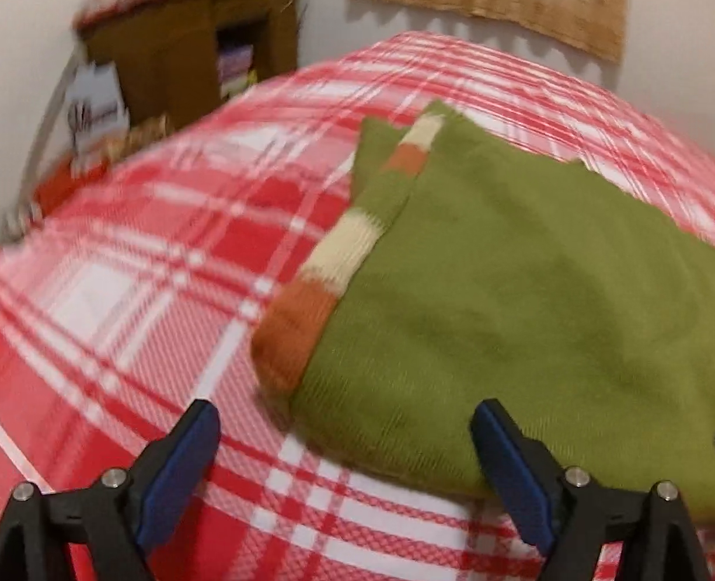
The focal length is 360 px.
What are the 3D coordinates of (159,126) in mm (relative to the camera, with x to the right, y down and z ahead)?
(-750, -643, 1118)

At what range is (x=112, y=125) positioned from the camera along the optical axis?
3.931 feet

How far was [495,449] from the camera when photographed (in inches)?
3.39

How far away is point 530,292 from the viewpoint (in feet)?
0.442

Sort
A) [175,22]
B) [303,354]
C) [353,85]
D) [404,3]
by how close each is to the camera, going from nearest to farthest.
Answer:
[303,354] → [353,85] → [175,22] → [404,3]

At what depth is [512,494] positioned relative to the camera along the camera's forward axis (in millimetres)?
74

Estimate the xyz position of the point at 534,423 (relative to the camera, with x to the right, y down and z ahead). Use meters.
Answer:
(0.059, 0.043, 0.102)

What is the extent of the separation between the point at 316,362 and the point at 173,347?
0.062 m

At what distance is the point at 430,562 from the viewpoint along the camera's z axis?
3.26 inches

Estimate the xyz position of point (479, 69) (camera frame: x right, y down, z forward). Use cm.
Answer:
(25.2, -45.3, 60.0)

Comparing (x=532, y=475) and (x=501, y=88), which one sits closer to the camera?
(x=532, y=475)

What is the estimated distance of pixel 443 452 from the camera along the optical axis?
95mm

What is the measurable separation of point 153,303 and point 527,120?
1.478 feet

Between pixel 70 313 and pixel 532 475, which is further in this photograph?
pixel 70 313

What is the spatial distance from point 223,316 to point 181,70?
150.2 cm

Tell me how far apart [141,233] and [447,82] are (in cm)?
47.9

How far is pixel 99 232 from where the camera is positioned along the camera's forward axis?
0.543ft

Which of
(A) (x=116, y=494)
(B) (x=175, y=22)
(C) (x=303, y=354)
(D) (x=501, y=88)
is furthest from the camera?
(B) (x=175, y=22)

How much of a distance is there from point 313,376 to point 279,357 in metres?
0.012

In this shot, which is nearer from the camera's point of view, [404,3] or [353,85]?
[353,85]

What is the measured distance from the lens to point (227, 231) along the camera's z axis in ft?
0.556

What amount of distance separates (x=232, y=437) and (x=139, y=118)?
168.0 centimetres

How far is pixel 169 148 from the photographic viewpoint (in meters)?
0.244
